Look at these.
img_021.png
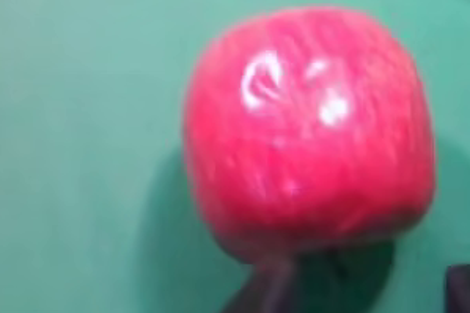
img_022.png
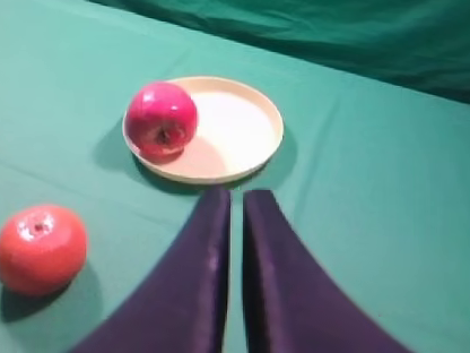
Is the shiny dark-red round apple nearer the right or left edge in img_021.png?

right

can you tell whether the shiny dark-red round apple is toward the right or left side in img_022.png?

left

